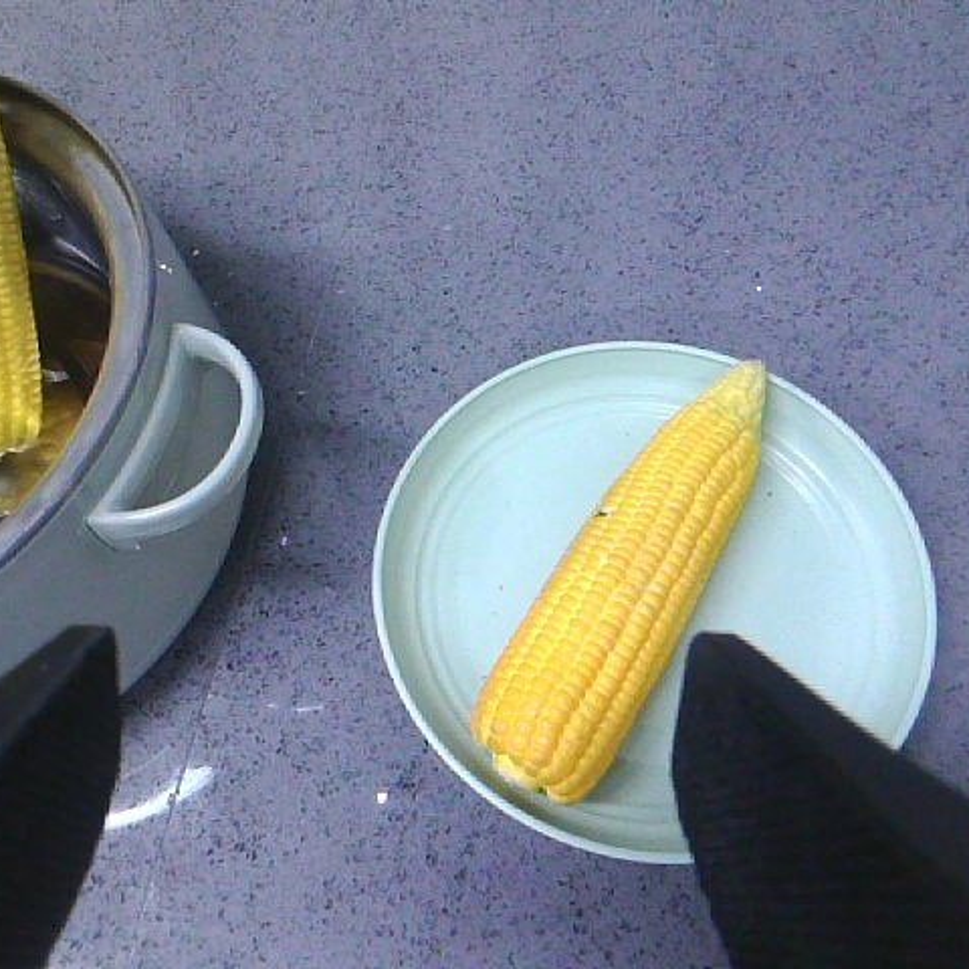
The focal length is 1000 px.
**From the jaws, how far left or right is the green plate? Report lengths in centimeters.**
15.4 centimeters to the right

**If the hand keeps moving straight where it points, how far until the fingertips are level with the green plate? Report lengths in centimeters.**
Roughly 22.6 centimeters

